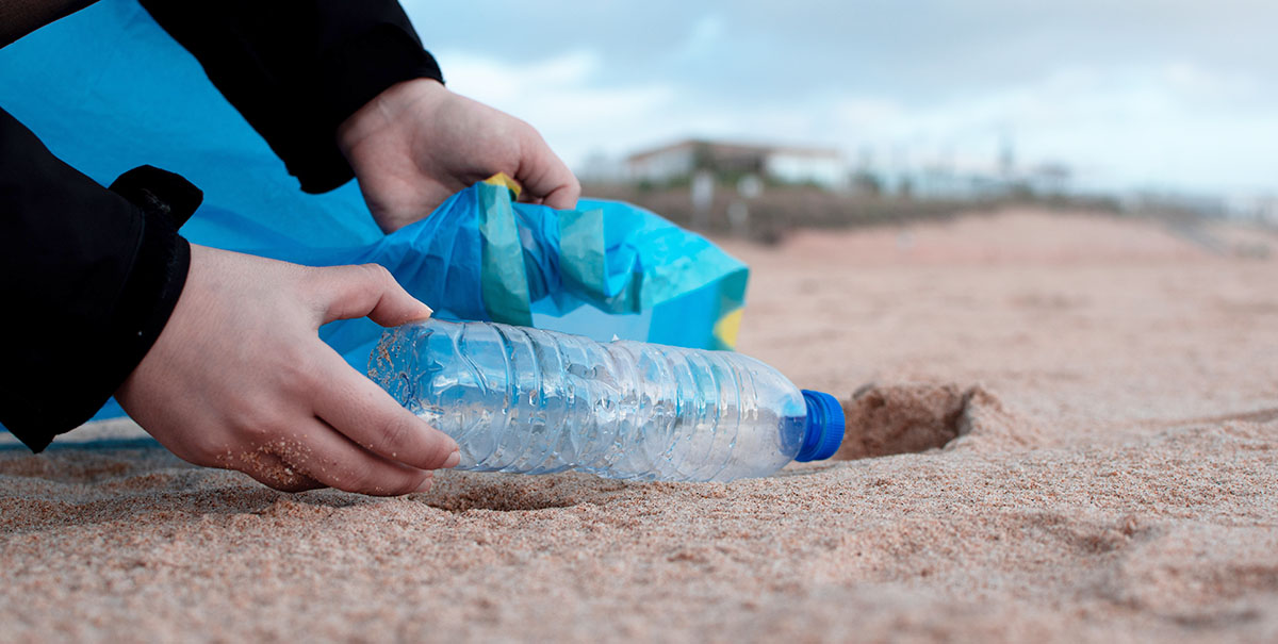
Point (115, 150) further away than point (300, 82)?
Yes
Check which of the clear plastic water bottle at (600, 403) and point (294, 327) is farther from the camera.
Of the clear plastic water bottle at (600, 403) and point (294, 327), the one with the larger depth is the clear plastic water bottle at (600, 403).
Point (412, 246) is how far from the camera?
Point (412, 246) lies at roughly 456 mm from the camera.
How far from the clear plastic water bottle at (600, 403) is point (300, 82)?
The distance from point (300, 82) to the clear plastic water bottle at (600, 403) is 187 mm.
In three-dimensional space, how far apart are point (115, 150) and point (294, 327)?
The Euclidean distance from point (115, 150) to point (294, 327) measures 265 mm.
